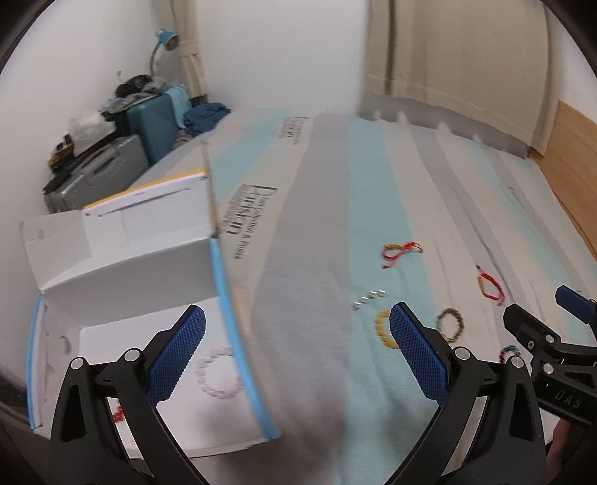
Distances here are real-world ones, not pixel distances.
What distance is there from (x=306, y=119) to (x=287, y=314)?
91.7 cm

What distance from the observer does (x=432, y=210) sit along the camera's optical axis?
519 millimetres

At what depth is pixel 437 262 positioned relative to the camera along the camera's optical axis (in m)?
0.392

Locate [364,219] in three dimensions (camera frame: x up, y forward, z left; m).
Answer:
(0.056, 0.488, -0.149)

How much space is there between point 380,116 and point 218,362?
48.46 inches

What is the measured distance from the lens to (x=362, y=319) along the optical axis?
31.7 centimetres

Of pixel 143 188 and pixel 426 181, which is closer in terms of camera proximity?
pixel 143 188

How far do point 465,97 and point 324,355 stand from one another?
1250 mm

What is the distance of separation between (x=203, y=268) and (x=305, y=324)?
161 mm

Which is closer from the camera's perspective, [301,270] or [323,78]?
[301,270]

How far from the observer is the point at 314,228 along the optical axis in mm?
464

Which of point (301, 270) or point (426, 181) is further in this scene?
point (426, 181)

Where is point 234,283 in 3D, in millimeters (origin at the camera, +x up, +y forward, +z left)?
(-62, 361, 100)

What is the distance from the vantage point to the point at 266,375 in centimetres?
26.2

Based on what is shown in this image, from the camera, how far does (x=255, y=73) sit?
92.0cm

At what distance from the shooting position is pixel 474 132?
0.900m

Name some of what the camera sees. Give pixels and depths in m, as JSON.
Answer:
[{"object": "box", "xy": [231, 429], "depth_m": 0.205}]

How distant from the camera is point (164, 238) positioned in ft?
1.446
